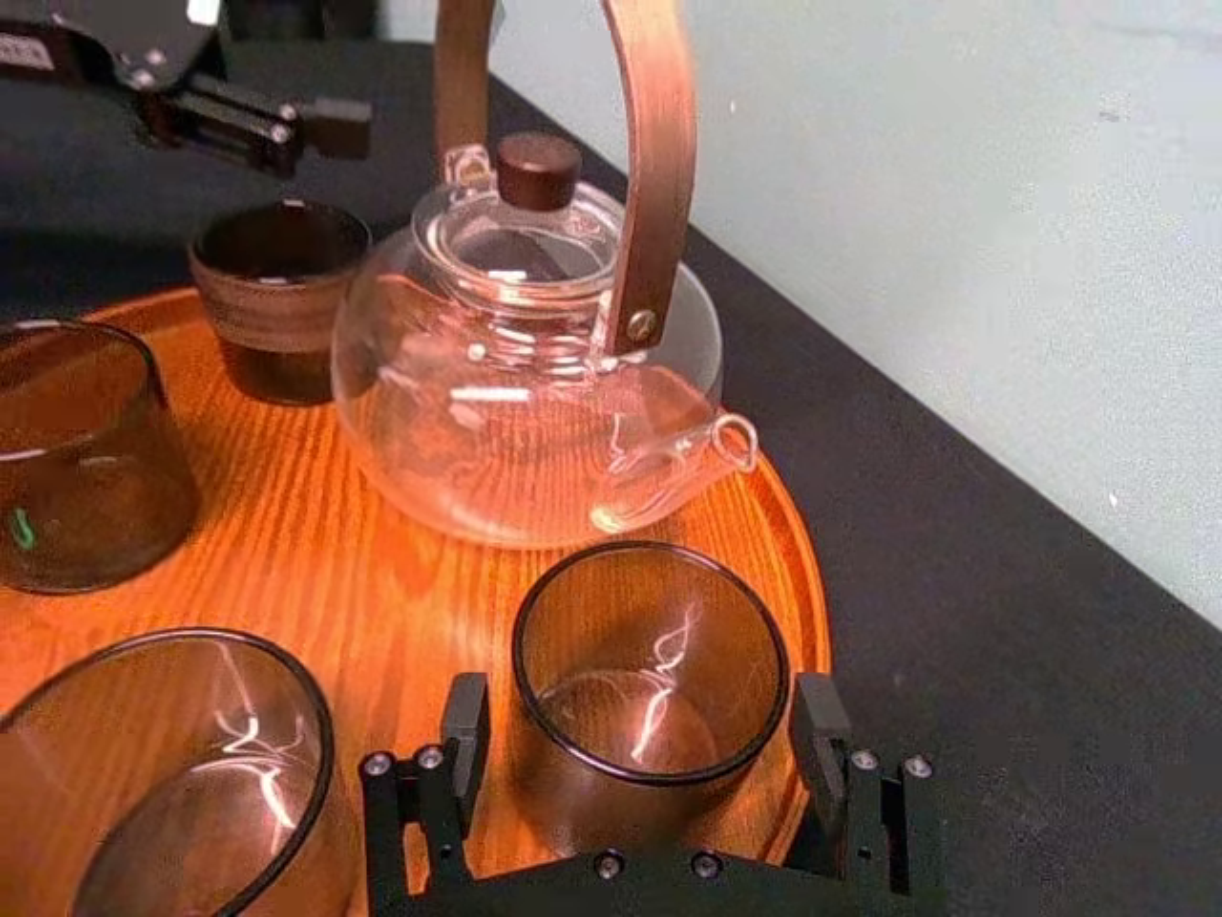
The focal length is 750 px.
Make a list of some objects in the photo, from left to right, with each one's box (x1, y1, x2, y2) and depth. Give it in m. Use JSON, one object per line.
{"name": "round wooden tray", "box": [0, 290, 831, 875], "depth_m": 0.260}
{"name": "brown glass cup", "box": [0, 319, 199, 592], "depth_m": 0.217}
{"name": "brown glass cup", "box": [0, 629, 359, 917], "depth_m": 0.197}
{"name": "brown glass cup", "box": [189, 201, 370, 405], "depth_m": 0.324}
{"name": "clear glass teapot", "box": [332, 0, 758, 548], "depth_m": 0.229}
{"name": "brown glass cup", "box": [512, 541, 789, 856], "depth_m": 0.237}

